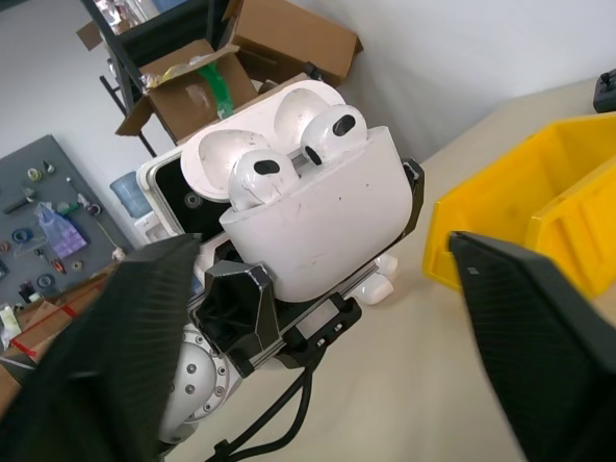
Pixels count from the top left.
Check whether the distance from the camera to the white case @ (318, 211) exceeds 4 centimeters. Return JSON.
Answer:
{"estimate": true}
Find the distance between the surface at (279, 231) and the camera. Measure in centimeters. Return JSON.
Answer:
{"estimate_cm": 10.7}
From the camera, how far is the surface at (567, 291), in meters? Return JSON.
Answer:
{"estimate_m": 0.068}
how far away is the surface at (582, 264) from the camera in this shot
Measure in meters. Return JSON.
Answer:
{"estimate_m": 0.277}
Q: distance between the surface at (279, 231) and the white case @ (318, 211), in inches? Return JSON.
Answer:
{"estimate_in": 0.5}
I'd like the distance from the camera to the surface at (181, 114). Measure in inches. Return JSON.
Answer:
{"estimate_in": 39.4}
